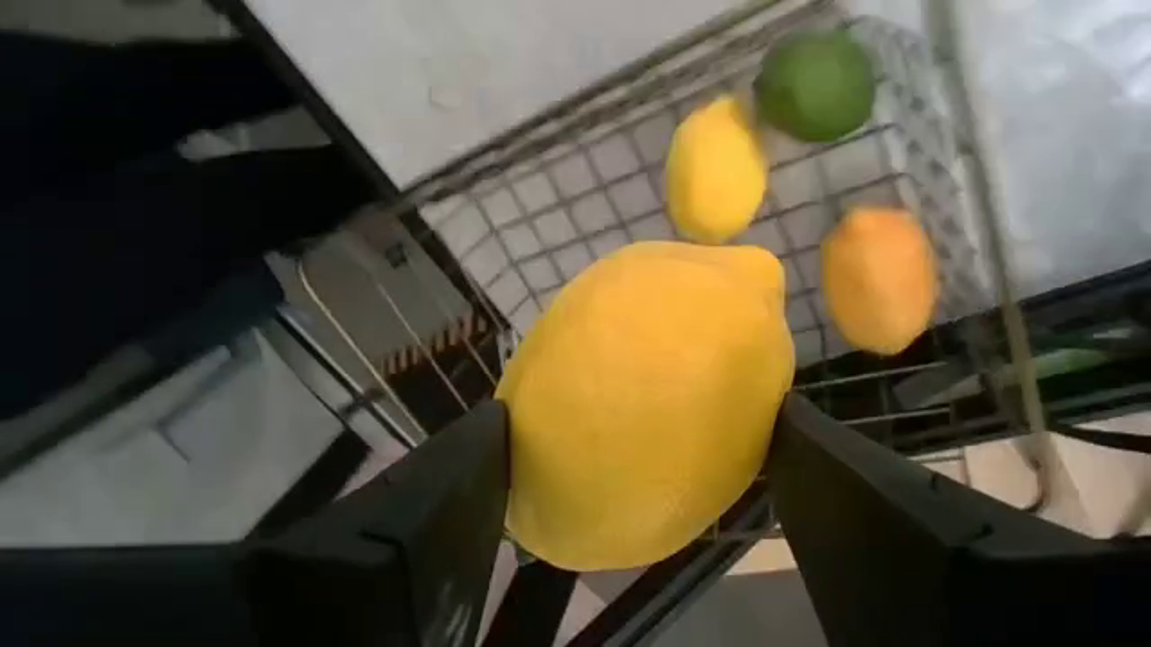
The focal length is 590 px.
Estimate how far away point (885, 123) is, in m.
0.27
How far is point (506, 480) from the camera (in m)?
0.10
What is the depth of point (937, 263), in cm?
30.0
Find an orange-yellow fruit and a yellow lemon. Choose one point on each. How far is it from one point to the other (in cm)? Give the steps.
Orange-yellow fruit: at (880, 275), depth ≈ 27.2 cm
Yellow lemon: at (650, 405), depth ≈ 9.5 cm
Gap in the image plane ≈ 13.4 cm
Depth gap = 27.2 - 9.5 = 17.7 cm
Total distance = sqrt(gap in the image plane^2 + depth gap^2) = sqrt(13.4^2 + 17.7^2) = 22.2 cm
